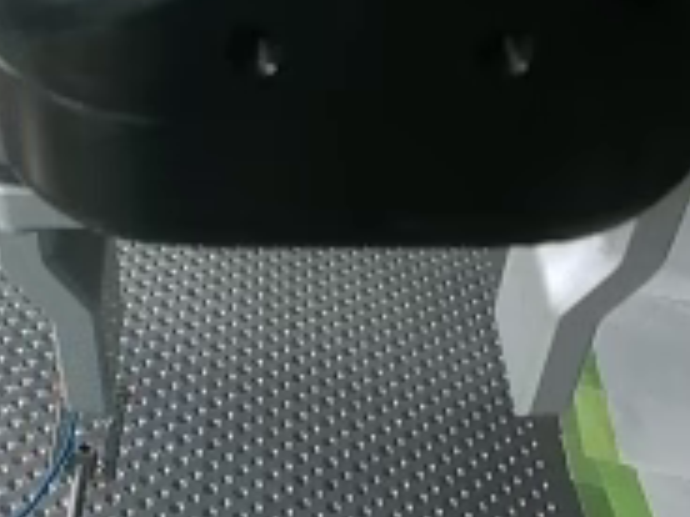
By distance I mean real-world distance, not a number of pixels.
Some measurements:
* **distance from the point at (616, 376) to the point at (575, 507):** 16.4 cm
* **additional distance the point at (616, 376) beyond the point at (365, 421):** 12.0 cm
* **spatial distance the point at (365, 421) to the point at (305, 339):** 9.0 cm
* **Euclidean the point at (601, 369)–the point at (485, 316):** 9.8 cm
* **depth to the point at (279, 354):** 83.1 cm
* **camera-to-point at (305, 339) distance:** 85.2 cm
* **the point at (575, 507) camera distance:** 78.0 cm
